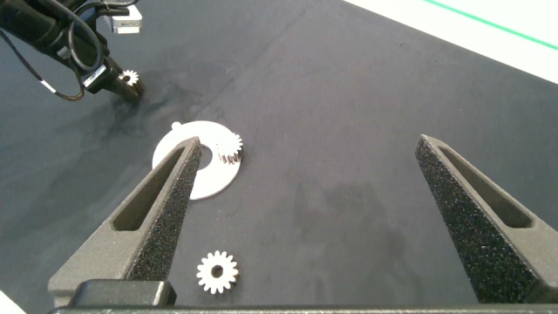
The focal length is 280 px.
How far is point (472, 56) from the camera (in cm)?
59.0
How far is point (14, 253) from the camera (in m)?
0.385
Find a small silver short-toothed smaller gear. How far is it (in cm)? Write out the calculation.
Position in the image: (218, 269)
Opposite edges: (197, 274), (236, 269)
Size in pixels = √((236 − 197)² + (274 − 269)²) = 39 px
Real size ≈ 5.0 cm
Distance = focal length × real size ÷ size in pixels = 280 × 5.0 ÷ 39 = 35.9 cm
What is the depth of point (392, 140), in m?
0.486
